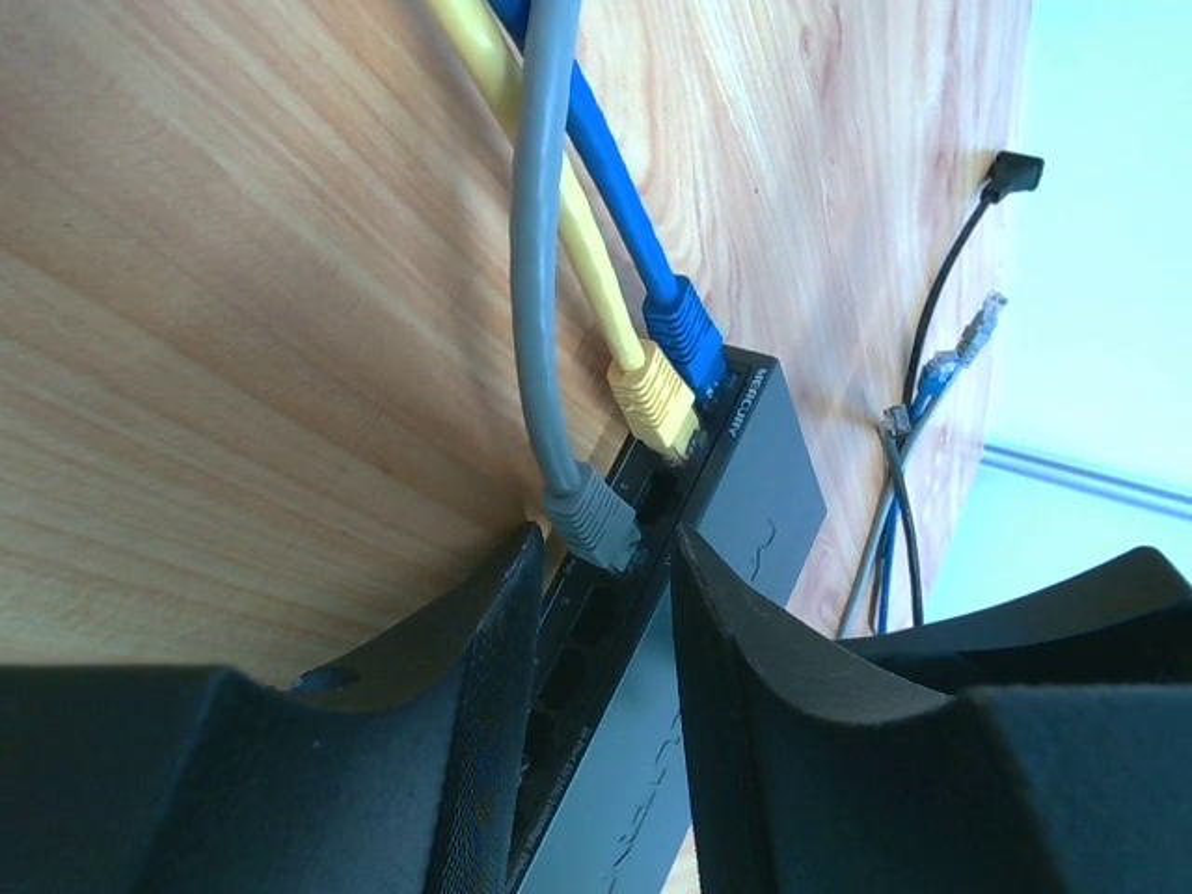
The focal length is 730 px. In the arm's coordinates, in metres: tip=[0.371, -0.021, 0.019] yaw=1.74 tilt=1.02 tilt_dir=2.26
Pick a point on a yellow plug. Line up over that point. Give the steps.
Yellow plug: pixel (656, 401)
Spot straight below the gripper: (603, 552)
Error right in the picture: about 0.011 m
Error up in the picture: about 0.031 m
Picture right, in the arm's axes = (cos(yaw), sin(yaw)) = (cos(1.74), sin(1.74)) = (-0.168, 0.986)
Picture up, in the arm's axes = (-sin(yaw), cos(yaw)) = (-0.986, -0.168)
Move = error right * picture right + error up * picture up = 0.011 * (-0.168, 0.986) + 0.031 * (-0.986, -0.168) = (-0.032, 0.006) m
Target = tip + move = (0.371, -0.021) + (-0.032, 0.006) = (0.339, -0.015) m
Length of the move = sqrt((-0.032)^2 + 0.006^2) = 0.033 m
Already lined up (within 0.02 m)? 0.033 >= 0.02, so no
